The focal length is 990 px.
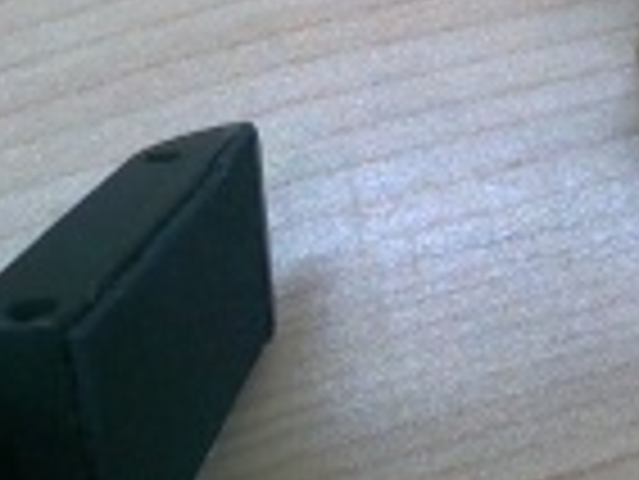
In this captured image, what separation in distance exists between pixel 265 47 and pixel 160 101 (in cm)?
1.4

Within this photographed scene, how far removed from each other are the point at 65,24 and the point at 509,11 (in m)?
0.055

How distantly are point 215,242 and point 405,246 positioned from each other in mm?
33

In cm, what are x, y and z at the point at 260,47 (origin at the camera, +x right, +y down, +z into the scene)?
(-0.7, -2.4, 12.4)

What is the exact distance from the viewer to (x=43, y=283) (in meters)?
0.071

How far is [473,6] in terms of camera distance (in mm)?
121

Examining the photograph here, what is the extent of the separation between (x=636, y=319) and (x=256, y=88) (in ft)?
0.173

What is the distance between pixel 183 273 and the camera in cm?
7.8

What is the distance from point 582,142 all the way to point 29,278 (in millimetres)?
65

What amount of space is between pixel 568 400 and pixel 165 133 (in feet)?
0.184

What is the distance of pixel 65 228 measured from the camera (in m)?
0.077

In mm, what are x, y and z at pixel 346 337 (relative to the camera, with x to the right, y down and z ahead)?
(3, 10, 108)

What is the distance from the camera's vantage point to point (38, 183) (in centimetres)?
12.2

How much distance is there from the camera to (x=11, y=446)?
0.227 feet

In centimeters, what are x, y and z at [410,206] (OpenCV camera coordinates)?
(1.0, -0.4, 11.3)

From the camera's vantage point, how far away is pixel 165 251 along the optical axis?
0.075 meters

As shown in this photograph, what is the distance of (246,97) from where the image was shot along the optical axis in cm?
12.2

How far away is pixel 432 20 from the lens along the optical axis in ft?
0.399
